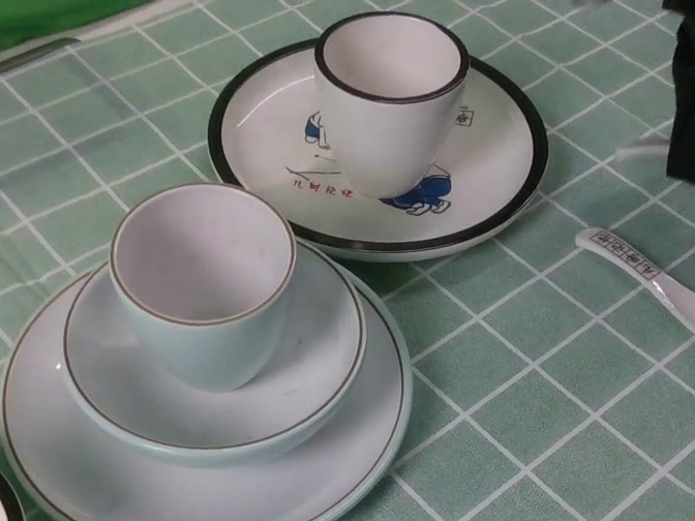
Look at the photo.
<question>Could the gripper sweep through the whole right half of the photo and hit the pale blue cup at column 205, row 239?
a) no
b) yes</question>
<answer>a)</answer>
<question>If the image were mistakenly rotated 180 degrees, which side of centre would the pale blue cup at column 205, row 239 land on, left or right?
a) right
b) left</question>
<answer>a)</answer>
